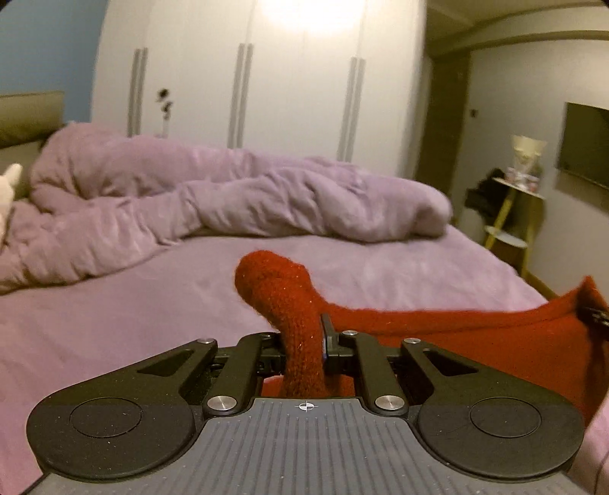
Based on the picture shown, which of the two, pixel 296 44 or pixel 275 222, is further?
pixel 296 44

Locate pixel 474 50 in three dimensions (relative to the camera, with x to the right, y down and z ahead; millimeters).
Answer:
(1849, -2219, 2116)

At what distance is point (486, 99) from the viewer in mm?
2133

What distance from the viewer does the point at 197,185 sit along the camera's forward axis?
73.7 cm

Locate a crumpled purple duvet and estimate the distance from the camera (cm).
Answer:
(228,202), 74.2 cm

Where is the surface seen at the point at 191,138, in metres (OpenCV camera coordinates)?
(-0.791, -0.789, 1.746)

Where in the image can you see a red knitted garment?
(457, 335)

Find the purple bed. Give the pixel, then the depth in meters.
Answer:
(114,324), 0.390 meters

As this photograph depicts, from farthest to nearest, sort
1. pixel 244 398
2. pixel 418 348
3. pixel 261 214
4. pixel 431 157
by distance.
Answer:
1. pixel 431 157
2. pixel 261 214
3. pixel 418 348
4. pixel 244 398

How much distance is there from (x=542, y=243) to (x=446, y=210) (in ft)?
5.05

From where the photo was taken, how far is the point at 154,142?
0.83 m

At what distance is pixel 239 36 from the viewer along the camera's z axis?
4.881 feet

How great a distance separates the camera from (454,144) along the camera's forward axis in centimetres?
276.0

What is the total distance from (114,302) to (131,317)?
66 mm

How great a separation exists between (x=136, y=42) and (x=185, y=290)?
2.02 m

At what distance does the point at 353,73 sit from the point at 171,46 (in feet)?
4.26

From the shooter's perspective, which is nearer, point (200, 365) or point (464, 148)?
point (200, 365)

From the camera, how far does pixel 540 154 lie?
4.786ft

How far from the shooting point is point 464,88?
243.7 cm

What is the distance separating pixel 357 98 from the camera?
178.7 cm
